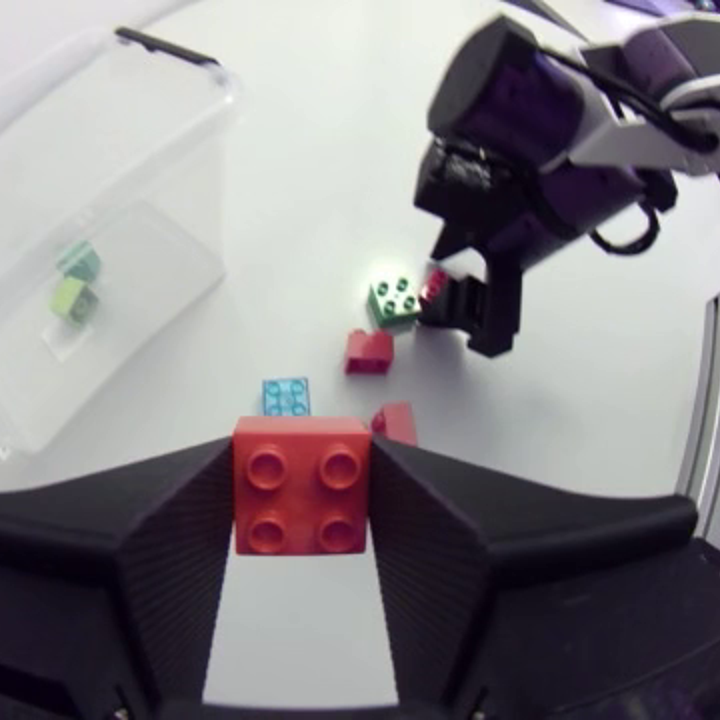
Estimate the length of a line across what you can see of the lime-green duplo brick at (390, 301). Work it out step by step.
Physical span ≈ 3.9 cm
Opposite edges: (369, 307), (417, 296)
Apparent span = √((417 − 369)² + (307 − 296)²) = 49 px
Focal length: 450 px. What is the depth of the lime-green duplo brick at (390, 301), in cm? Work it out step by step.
Depth = focal length × physical span ÷ apparent span = 450 × 3.9 ÷ 49 = 35.8 cm
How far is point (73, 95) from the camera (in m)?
0.290
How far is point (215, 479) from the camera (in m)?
0.083
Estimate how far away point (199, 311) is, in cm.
35.9
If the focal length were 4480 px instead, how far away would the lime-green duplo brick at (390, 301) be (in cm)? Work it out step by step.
Depth = focal length × physical span ÷ apparent span = 4480 × 3.9 ÷ 49 = 356.6 cm
